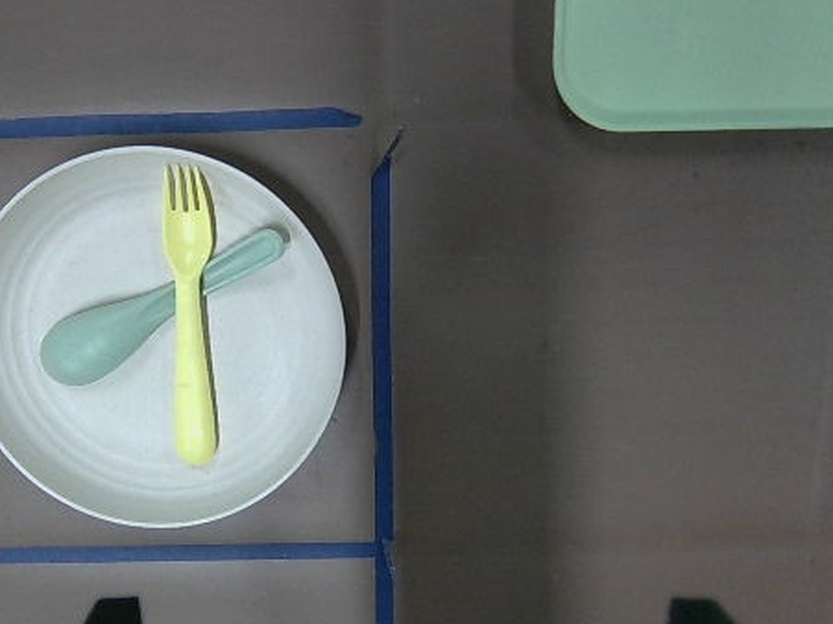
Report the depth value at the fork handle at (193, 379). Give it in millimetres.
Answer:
That's 461 mm.
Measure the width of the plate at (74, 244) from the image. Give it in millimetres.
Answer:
Around 202 mm, I'd say.
